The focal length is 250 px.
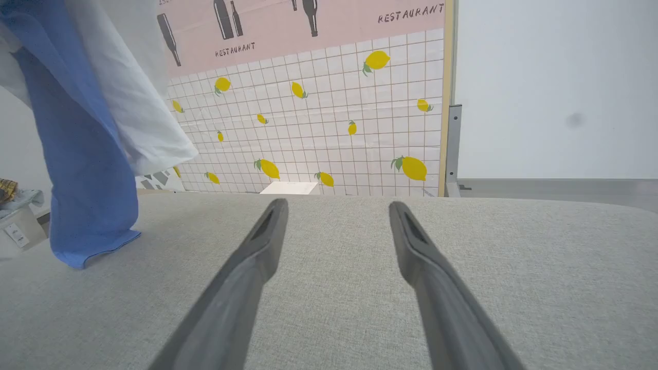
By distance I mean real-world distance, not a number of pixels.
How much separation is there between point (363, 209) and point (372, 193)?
1.926ft

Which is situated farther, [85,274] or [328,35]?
[328,35]

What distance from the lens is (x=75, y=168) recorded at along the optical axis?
0.32 meters

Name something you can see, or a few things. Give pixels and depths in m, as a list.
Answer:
- screen [334, 112]: 0.868 m
- garment [81, 170]: 0.324 m

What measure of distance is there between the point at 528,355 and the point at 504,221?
17.8cm

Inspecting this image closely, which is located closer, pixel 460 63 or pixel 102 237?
pixel 102 237

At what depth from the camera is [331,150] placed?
36.89 inches

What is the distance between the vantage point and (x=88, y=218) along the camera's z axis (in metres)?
0.35

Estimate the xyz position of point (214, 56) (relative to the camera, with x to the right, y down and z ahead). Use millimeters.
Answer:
(-415, -465, 913)

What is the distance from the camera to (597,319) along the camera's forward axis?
186 millimetres

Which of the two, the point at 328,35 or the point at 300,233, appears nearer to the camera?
the point at 300,233

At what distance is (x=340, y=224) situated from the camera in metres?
0.35

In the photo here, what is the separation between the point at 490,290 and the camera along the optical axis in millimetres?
224

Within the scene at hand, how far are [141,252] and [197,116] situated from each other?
2.805 ft

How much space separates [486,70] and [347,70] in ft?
1.52

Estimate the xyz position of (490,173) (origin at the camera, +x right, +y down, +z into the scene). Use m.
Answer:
(0.621, -0.038, 0.967)

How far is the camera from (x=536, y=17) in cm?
72.0

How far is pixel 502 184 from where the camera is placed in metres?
0.97
